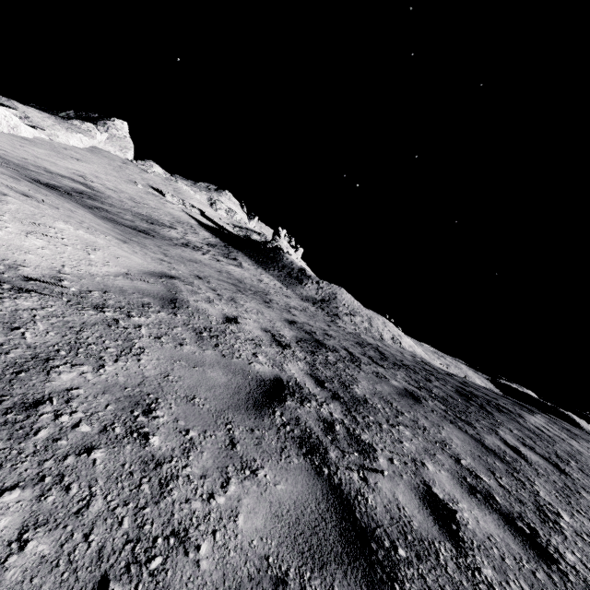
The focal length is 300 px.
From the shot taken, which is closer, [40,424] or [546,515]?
[40,424]

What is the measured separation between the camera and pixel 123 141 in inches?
1757

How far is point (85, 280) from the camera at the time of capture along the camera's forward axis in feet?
13.5

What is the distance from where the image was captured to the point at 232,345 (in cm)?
424

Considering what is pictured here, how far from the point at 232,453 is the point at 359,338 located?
43.1 feet

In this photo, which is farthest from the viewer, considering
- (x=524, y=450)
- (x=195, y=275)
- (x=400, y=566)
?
(x=195, y=275)

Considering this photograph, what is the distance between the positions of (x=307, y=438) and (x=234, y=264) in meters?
21.8

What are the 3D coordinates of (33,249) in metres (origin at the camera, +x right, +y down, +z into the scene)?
(-3.51, -0.61, 3.96)

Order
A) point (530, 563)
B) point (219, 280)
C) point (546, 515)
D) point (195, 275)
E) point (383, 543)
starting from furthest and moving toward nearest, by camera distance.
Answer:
1. point (219, 280)
2. point (195, 275)
3. point (546, 515)
4. point (530, 563)
5. point (383, 543)

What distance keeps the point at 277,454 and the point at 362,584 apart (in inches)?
38.3

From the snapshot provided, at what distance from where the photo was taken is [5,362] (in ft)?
6.77

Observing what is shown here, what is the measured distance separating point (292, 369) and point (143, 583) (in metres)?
3.42

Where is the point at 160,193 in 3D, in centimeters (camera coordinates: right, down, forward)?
(-1645, -1250, 3619)

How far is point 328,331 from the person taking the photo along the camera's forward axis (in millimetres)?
11375

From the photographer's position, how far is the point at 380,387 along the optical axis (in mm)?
5863

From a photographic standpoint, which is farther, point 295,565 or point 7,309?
point 7,309

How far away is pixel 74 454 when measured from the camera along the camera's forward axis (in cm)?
165

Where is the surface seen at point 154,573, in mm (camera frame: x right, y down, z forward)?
(-617, 1223, 1294)

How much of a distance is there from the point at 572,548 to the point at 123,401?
4542 mm

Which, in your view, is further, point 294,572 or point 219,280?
point 219,280

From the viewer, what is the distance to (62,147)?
28078mm

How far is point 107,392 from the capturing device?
223cm

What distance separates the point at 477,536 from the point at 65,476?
3123mm
